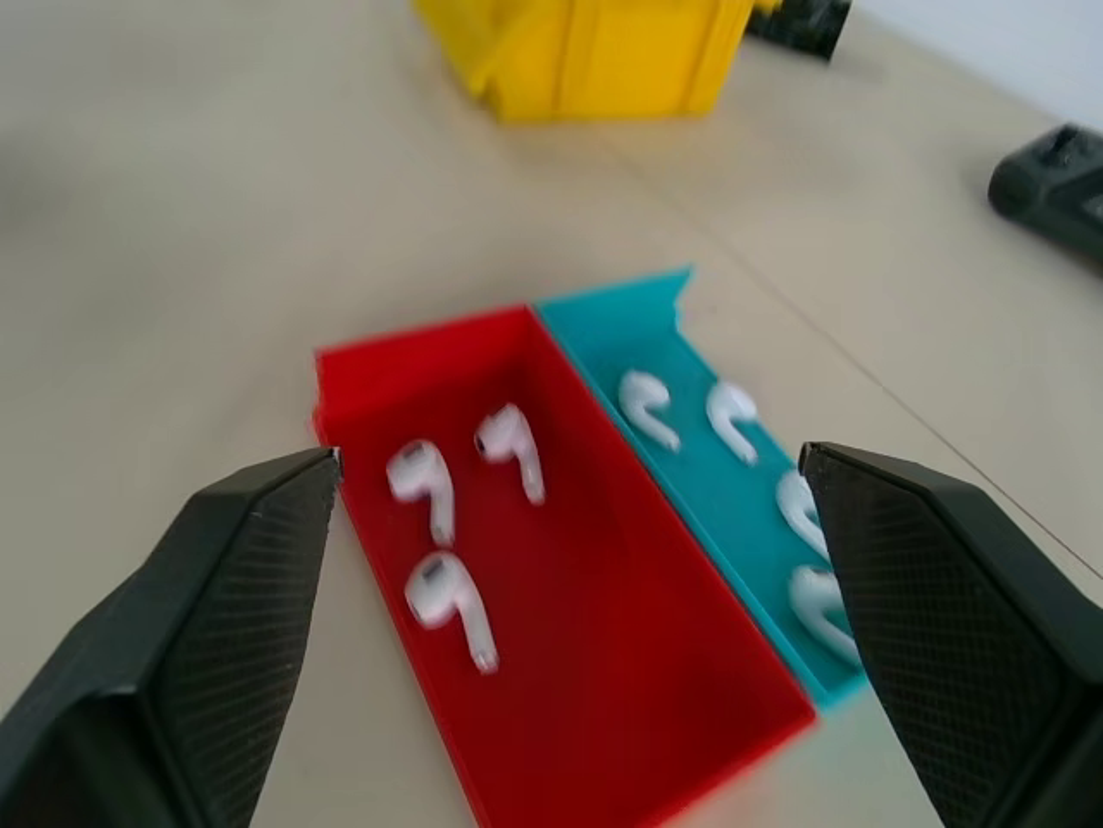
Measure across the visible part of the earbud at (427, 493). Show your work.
Actual span: about 3.8 cm
Opposite edges: (404, 447), (451, 541)
Apparent span = sqrt((451 - 404)^2 + (541 - 447)^2) = 105 px
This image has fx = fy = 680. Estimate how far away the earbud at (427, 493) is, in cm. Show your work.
Distance from the camera = focal length * actual span / apparent span = 680 * 3.8 / 105 = 24.6 cm
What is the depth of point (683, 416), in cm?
28.6
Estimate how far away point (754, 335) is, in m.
0.343
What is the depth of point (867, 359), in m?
0.345
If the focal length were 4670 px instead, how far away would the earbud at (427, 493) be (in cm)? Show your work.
Distance from the camera = focal length * actual span / apparent span = 4670 * 3.8 / 105 = 169.0 cm
